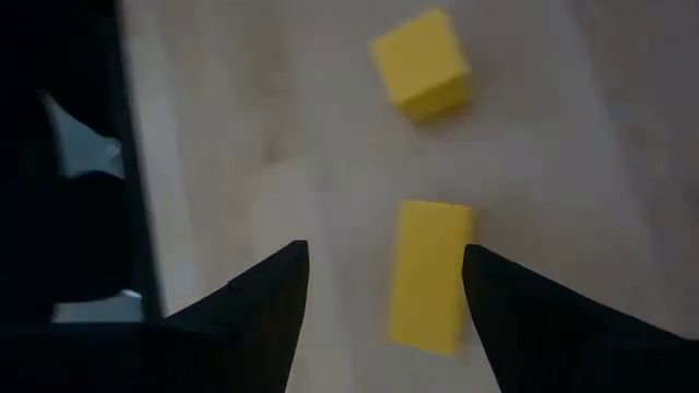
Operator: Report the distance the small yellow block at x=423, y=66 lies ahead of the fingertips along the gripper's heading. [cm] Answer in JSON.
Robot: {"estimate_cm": 4}
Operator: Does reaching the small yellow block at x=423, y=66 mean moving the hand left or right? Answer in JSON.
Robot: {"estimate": "right"}
